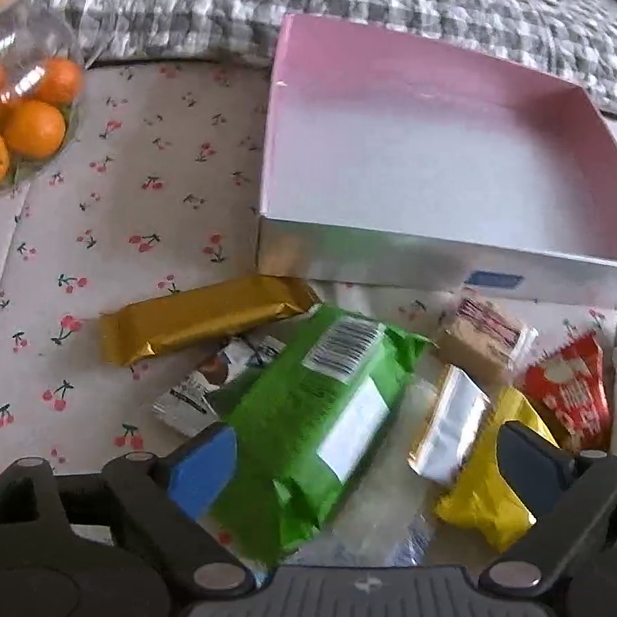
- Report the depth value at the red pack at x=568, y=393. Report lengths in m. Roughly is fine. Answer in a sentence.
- From the viewpoint of this photo, the red pack at x=568, y=393 is 0.22 metres away.
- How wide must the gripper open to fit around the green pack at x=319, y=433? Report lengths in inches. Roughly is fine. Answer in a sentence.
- For the green pack at x=319, y=433, the width is 2 inches.
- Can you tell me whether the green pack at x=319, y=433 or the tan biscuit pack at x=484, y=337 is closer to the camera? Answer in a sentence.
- Looking at the green pack at x=319, y=433 and the tan biscuit pack at x=484, y=337, what sits nearer the lens is the green pack.
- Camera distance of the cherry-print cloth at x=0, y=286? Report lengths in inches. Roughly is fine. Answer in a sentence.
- The range from the camera to the cherry-print cloth at x=0, y=286 is 9 inches.
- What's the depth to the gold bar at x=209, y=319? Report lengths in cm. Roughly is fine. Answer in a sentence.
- The range from the camera to the gold bar at x=209, y=319 is 22 centimetres.
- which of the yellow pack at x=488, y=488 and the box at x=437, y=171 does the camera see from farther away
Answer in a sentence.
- From the camera's viewpoint, the farther of the yellow pack at x=488, y=488 and the box at x=437, y=171 is the box.
